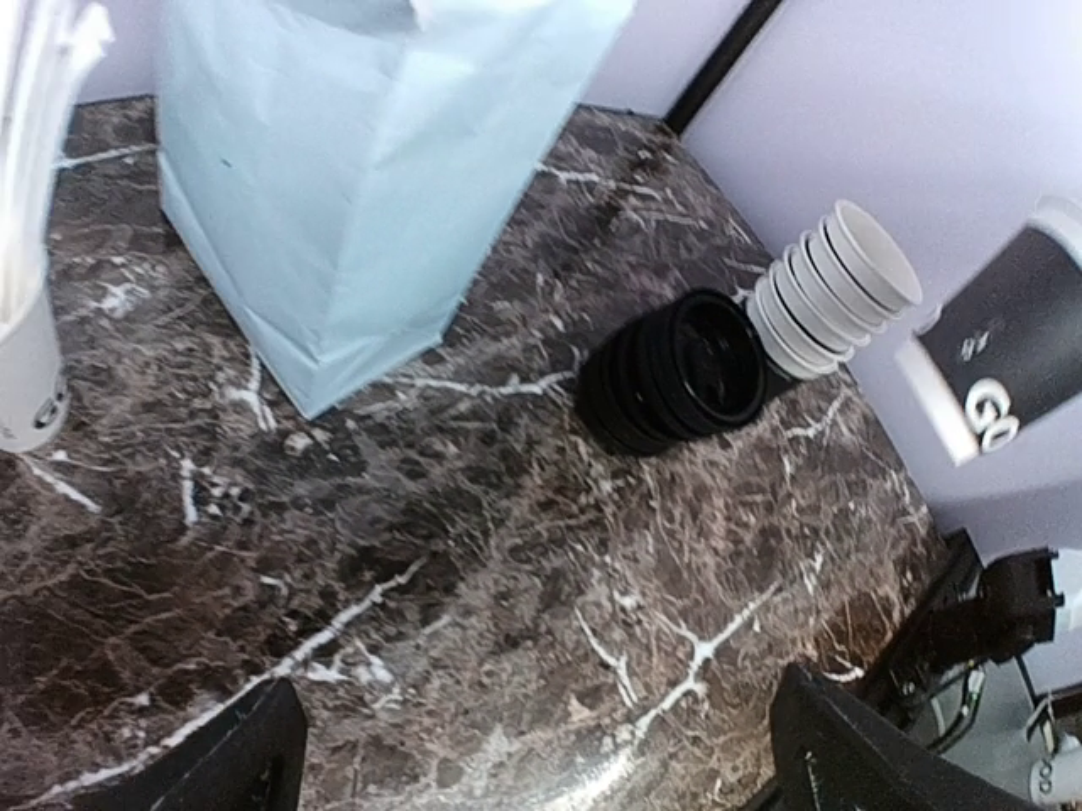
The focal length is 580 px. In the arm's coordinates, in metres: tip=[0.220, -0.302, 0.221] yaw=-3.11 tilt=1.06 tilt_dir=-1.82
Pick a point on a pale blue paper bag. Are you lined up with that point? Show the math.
Pale blue paper bag: pixel (355, 144)
Where the gripper would land if lowered straight down: (357, 727)
Gap right in the picture ≈ -0.057 m
Gap up in the picture ≈ 0.171 m
Picture right, in the arm's axes = (cos(yaw), sin(yaw)) = (cos(-3.11), sin(-3.11)) = (-1.000, -0.032)
Picture up, in the arm's axes = (-sin(yaw), cos(yaw)) = (0.032, -1.000)
Move = gap right * picture right + gap up * picture up = -0.057 * (-1.000, -0.032) + 0.171 * (0.032, -1.000) = (0.062, -0.169) m
Goal = tip + move = (0.220, -0.302) + (0.062, -0.169) = (0.282, -0.471) m
Length of the move = sqrt(0.062^2 + (-0.169)^2) = 0.180 m
Lined up (within 0.02 m)? 0.180 >= 0.02, so no
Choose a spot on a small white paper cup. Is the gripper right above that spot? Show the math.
Small white paper cup: pixel (31, 367)
Where the gripper would land if lowered straight down: (357, 727)
Gap right in the picture ≈ -0.189 m
Gap up in the picture ≈ 0.124 m
Picture right, in the arm's axes = (cos(yaw), sin(yaw)) = (cos(-3.11), sin(-3.11)) = (-1.000, -0.032)
Picture up, in the arm's axes = (-sin(yaw), cos(yaw)) = (0.032, -1.000)
Move = gap right * picture right + gap up * picture up = -0.189 * (-1.000, -0.032) + 0.124 * (0.032, -1.000) = (0.193, -0.118) m
Goal = tip + move = (0.220, -0.302) + (0.193, -0.118) = (0.413, -0.420) m
Length of the move = sqrt(0.193^2 + (-0.118)^2) = 0.226 m
Lined up (within 0.02 m)? 0.226 >= 0.02, so no
